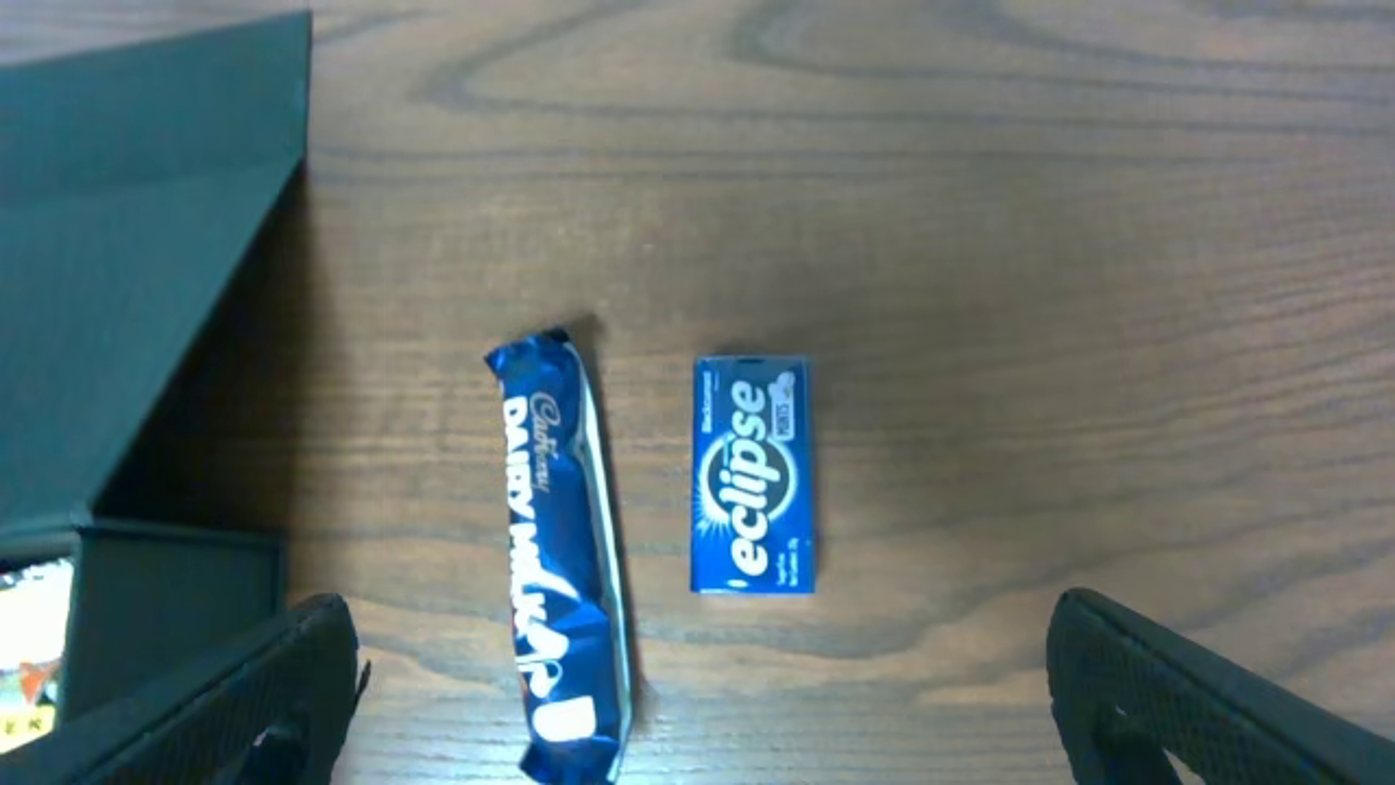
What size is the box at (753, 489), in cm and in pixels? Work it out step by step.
Actual size ≈ 7.6 cm
Opposite edges: (753, 356), (753, 592)
Apparent size = 592 − 356 = 236 px
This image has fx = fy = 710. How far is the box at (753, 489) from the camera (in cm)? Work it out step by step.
Distance from the camera = focal length × actual size ÷ apparent size = 710 × 7.6 ÷ 236 = 22.9 cm
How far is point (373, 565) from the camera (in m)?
0.26
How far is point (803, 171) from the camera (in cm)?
28.1
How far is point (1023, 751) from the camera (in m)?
0.22
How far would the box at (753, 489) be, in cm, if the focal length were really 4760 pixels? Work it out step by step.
Distance from the camera = focal length × actual size ÷ apparent size = 4760 × 7.6 ÷ 236 = 153.3 cm
